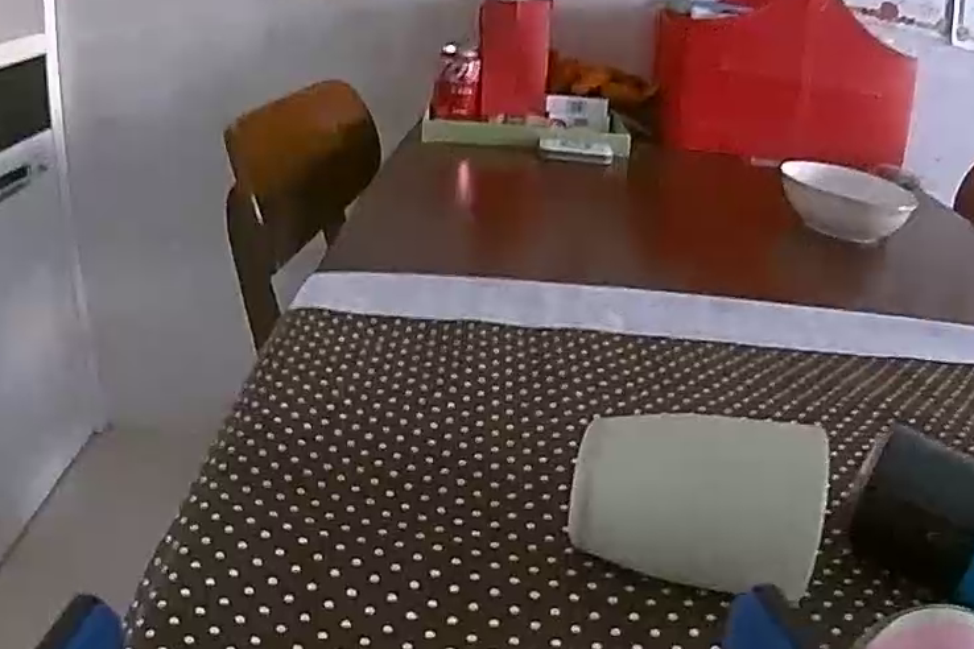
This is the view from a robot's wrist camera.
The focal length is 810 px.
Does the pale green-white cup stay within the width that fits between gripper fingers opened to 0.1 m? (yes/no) Yes.
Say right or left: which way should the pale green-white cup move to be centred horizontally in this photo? Left.
